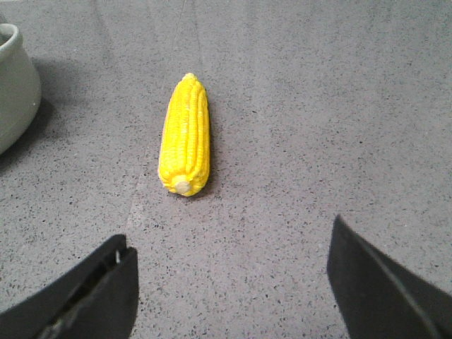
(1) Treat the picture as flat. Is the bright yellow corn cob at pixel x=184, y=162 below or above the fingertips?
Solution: Above.
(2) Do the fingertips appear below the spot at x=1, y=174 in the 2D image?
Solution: Yes.
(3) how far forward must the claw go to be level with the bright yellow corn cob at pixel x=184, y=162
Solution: 19.6 cm.
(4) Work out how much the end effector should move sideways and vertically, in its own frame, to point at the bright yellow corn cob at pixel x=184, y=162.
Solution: 4.0 cm left; 4.1 cm down.
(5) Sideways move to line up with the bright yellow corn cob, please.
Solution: 4.0 cm left.
